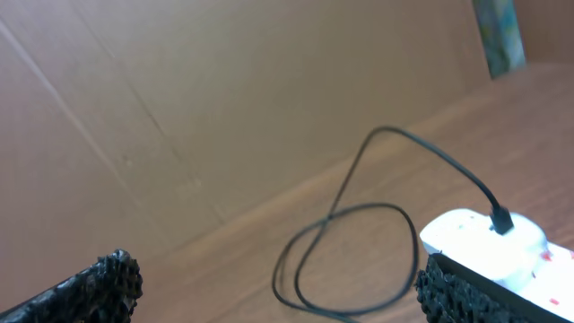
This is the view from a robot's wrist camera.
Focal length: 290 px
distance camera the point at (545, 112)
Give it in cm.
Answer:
43.0 cm
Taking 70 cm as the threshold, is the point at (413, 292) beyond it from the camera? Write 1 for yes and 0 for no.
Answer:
0
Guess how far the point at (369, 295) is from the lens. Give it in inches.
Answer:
12.3 in
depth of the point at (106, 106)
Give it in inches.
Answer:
22.7 in
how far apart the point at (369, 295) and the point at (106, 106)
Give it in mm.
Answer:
578 mm
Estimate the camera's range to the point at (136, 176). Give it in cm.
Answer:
62.1 cm
